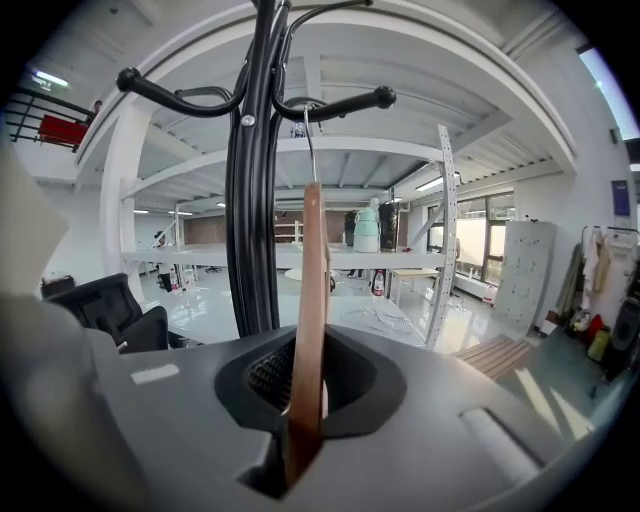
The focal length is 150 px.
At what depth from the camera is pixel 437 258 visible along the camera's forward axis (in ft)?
1.638

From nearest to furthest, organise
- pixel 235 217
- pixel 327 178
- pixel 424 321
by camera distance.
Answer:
pixel 235 217 → pixel 327 178 → pixel 424 321

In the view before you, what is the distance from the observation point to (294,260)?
0.510 meters

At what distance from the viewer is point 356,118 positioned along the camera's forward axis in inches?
54.44

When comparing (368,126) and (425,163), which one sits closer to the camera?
(425,163)

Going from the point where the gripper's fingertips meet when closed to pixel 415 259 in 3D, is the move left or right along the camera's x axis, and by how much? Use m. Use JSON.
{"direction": "right", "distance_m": 0.355}

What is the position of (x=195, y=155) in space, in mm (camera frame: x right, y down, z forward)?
(-1958, -1512, 1731)

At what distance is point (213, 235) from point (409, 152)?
6277 mm

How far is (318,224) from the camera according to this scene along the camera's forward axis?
105 mm

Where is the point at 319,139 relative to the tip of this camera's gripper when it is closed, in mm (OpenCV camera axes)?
(5, -446, 353)

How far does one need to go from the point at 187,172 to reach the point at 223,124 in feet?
4.914

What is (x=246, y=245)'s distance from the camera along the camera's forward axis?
0.122 metres

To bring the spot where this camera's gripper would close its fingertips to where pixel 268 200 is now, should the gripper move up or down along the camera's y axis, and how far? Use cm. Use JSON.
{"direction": "up", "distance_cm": 10.0}

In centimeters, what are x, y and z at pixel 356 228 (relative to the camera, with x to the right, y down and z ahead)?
(14.1, -9.0, 57.3)

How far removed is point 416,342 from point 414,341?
0.011 metres

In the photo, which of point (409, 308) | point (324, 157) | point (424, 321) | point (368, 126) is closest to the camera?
point (324, 157)

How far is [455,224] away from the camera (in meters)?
0.478

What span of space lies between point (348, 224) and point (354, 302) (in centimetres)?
58.0

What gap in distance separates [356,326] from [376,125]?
2.144 metres

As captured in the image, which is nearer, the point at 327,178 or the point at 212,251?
the point at 212,251

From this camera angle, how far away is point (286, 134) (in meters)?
1.690

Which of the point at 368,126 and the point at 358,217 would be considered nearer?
the point at 358,217

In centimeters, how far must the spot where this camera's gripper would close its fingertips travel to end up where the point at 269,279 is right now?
5.9

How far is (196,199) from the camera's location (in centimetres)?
105.8

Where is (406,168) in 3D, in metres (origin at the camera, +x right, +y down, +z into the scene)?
(0.436, -0.420, 0.647)

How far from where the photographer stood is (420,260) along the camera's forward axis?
0.499 metres
